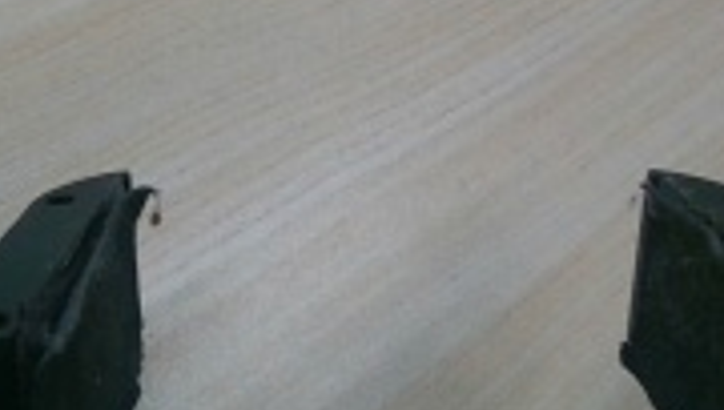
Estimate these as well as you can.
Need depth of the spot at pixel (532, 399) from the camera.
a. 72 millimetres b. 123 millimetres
b.
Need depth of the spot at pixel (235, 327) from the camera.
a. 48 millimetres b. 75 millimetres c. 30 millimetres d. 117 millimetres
d.
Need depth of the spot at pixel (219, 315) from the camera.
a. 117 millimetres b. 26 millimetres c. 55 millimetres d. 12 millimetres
a.
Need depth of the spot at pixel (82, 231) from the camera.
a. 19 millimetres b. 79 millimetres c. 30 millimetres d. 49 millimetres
b.
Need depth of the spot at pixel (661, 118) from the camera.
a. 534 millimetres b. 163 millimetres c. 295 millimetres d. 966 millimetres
b.
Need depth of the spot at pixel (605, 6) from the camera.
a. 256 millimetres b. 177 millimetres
b.
